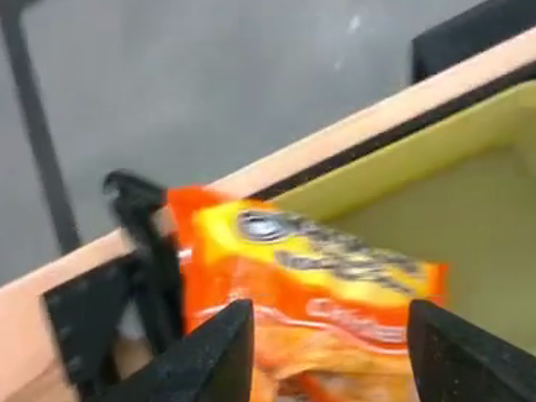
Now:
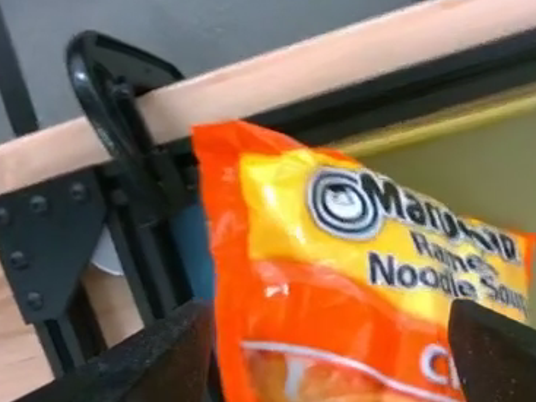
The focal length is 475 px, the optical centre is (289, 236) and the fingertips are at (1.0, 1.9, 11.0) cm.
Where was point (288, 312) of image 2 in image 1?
[229, 288]
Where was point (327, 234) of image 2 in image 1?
[248, 243]
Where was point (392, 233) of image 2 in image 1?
[295, 241]
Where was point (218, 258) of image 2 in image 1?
[188, 270]
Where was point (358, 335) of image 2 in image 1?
[268, 294]
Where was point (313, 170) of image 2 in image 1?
[240, 210]
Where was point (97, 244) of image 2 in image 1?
[122, 315]
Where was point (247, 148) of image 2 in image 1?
[201, 203]
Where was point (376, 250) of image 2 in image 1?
[281, 249]
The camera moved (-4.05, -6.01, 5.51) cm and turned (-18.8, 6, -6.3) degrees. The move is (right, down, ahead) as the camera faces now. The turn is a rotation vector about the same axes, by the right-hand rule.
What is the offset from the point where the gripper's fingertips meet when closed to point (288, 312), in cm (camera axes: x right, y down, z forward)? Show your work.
Same point in image 1: (229, 288)
Lens distortion: small
Without the rotation = (229, 288) rotated by (18.8, -6, 6.3) degrees = (179, 120)
Disparity in y = 120 - 312 = -192 px
Pixels from centre = 120 - 236 = -116 px
Depth = (focal length × move down - pixels from centre × move ahead) / disparity = (475 × (-6.01) - (-116) × 5.51) / (-192) = (-2854.75 - (-639.16)) / (-192) = -2215.59 / (-192) = 11.5 cm
Right of the camera = (x - centre x) × depth / focal length = (288 - 289) × 11.5 / 475 = 0.0 cm
Down from the camera = (y - centre y) × depth / focal length = (312 - 236) × 11.5 / 475 = 1.8 cm
From the fingertips = (right, down, depth) - fingertips = (0.0, 1.8, 11.5) - (1.0, 1.9, 11.0) = (-1.0, -0.1, 0.5) cm
Between the fingers? maybe
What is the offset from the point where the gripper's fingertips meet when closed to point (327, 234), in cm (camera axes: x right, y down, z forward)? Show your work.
Same point in image 1: (248, 243)
Lens distortion: small
Without the rotation = (248, 243) rotated by (18.8, -6, 6.3) degrees = (202, 73)
Disparity in y = 73 - 234 = -161 px
Pixels from centre = 73 - 236 = -163 px
Depth = (focal length × move down - pixels from centre × move ahead) / disparity = (475 × (-6.01) - (-163) × 5.51) / (-161) = (-2854.75 - (-898.13)) / (-161) = -1956.62 / (-161) = 12.2 cm
Right of the camera = (x - centre x) × depth / focal length = (327 - 289) × 12.2 / 475 = 1.0 cm
Down from the camera = (y - centre y) × depth / focal length = (234 - 236) × 12.2 / 475 = -0.1 cm
From the fingertips = (right, down, depth) - fingertips = (1.0, -0.1, 12.2) - (1.0, 1.9, 11.0) = (0.0, -2.0, 1.2) cm
Between the fingers? no
